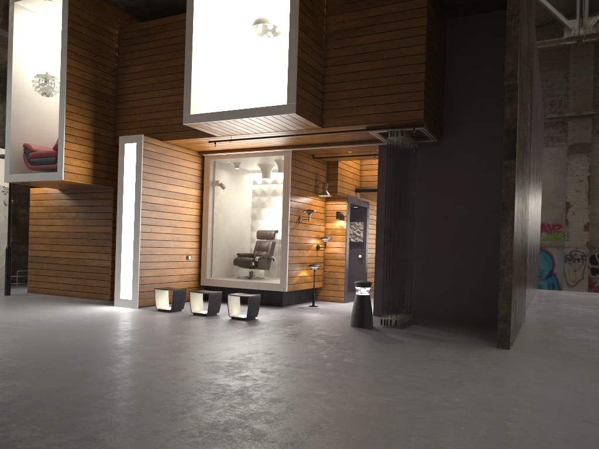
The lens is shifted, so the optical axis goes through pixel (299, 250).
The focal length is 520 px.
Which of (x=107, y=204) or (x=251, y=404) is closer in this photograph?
(x=251, y=404)

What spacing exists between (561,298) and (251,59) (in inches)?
413

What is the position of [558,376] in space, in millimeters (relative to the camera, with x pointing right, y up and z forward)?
(2507, -1225, 5018)

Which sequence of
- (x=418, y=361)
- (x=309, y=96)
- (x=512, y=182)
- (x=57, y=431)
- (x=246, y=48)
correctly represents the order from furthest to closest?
(x=246, y=48)
(x=309, y=96)
(x=512, y=182)
(x=418, y=361)
(x=57, y=431)

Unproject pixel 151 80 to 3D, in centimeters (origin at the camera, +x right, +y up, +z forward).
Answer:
(-277, 319, 972)

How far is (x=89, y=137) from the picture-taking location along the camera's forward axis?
9573 millimetres

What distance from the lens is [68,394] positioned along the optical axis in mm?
3938

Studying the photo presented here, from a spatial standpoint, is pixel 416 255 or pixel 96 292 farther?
pixel 96 292

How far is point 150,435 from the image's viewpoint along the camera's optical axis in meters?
3.15

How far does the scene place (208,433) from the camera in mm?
3214

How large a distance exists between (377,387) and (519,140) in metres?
4.03

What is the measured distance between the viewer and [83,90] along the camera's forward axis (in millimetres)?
9433

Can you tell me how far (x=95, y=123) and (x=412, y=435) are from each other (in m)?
8.61

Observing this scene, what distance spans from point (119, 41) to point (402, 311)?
7.45 metres

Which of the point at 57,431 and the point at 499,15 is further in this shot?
the point at 499,15

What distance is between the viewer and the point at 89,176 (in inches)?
378

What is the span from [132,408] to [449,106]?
7148mm

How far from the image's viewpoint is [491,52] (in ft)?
27.5

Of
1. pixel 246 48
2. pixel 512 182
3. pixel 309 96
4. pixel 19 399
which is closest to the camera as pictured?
pixel 19 399

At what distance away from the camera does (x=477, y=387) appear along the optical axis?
178 inches

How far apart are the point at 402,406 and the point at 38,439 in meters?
2.46

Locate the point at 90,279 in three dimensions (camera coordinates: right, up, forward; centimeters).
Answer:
(-419, -59, 1039)

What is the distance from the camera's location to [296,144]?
31.3 ft
